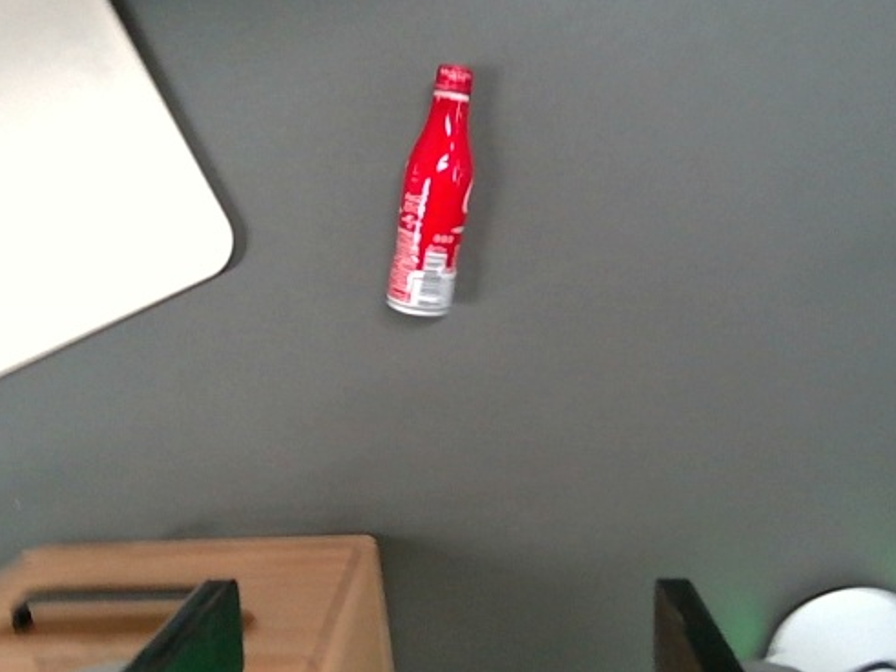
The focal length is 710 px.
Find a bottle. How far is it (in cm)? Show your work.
Location: (437, 181)
Opposite edges: (417, 315), (455, 66)
Apparent size = √((455 − 417)² + (315 − 66)²) = 252 px
Real size ≈ 18.4 cm
Depth = focal length × real size ÷ apparent size = 710 × 18.4 ÷ 252 = 51.8 cm
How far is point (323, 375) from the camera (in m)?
0.599
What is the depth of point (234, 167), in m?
0.550
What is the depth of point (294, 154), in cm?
55.0
